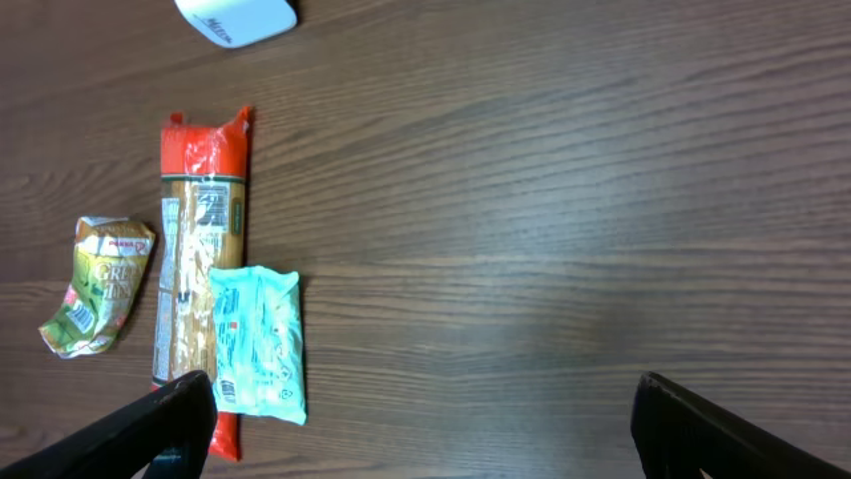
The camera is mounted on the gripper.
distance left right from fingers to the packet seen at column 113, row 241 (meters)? The horizontal offset in the image from the tool tip to the packet seen at column 113, row 241 is 0.286 m left.
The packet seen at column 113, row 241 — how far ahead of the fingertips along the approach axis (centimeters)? Along the gripper's pointing direction, the packet seen at column 113, row 241 lies ahead of the fingertips by 28.3 cm.
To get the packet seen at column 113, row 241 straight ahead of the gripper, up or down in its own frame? To aim directly at the packet seen at column 113, row 241, the end effector must shift, in its own frame, down.
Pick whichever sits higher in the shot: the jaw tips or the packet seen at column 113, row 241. The packet seen at column 113, row 241 is higher in the shot.
